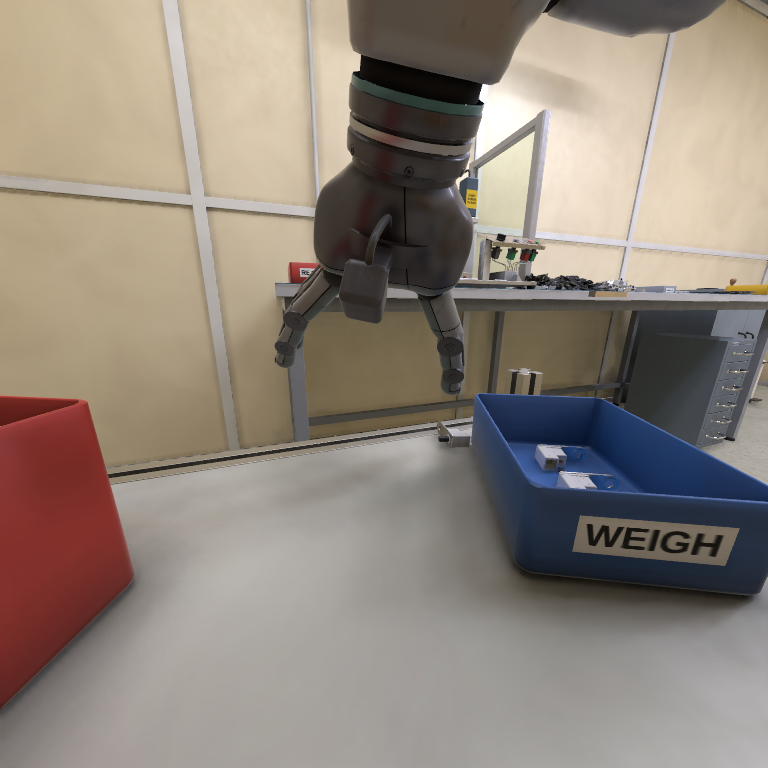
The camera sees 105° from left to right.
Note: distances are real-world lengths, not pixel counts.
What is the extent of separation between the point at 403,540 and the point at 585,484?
13.9cm

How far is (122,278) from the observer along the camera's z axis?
1.240 m

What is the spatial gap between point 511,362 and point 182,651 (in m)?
2.164

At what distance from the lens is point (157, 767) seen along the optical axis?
0.093 m

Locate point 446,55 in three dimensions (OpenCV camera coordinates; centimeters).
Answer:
(2.1, -11.2, 10.0)

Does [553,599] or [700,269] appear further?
[700,269]

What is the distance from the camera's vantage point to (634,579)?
15.1 cm

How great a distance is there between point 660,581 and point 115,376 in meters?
1.788

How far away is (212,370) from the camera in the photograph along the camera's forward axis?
4.724ft

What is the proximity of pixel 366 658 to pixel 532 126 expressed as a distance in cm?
156.0

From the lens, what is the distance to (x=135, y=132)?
3.749 feet

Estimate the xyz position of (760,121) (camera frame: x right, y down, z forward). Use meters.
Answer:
(2.881, -2.009, 2.246)

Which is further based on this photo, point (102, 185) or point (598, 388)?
point (598, 388)

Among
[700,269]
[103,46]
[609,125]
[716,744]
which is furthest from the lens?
[700,269]

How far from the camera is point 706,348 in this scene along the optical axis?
1601 mm

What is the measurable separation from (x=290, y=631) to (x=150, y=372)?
1615mm

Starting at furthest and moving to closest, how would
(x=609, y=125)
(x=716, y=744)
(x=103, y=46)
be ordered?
1. (x=609, y=125)
2. (x=103, y=46)
3. (x=716, y=744)

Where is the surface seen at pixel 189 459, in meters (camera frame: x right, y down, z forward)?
(-0.183, 0.071, 0.276)

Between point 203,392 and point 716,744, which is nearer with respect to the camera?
point 716,744

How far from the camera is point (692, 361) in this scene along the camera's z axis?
1660mm

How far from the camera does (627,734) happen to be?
101 millimetres

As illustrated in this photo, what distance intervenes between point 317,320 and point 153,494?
1394 millimetres

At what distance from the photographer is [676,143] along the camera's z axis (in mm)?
2032
